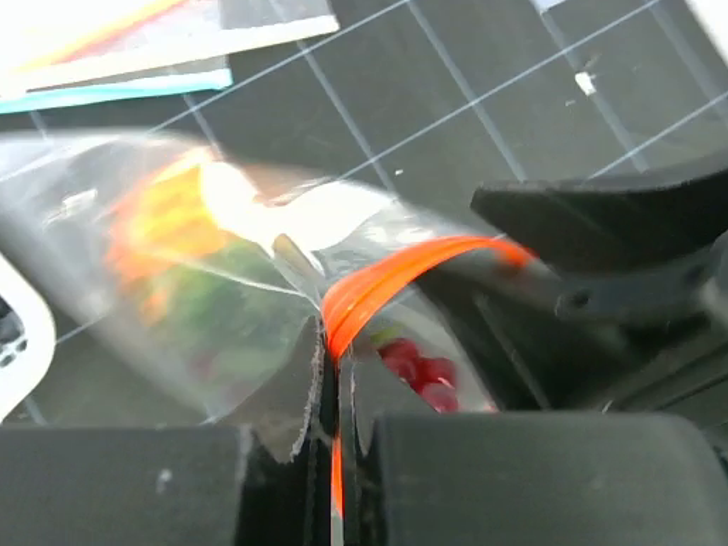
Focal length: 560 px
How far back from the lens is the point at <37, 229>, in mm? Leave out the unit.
410

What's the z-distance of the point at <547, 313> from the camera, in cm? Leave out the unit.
16.1

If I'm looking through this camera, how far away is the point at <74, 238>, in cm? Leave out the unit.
41.3

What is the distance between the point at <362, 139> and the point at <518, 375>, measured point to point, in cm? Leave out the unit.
30.9

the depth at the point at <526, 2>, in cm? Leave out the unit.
49.5

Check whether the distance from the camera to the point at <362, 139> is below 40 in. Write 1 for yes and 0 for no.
1

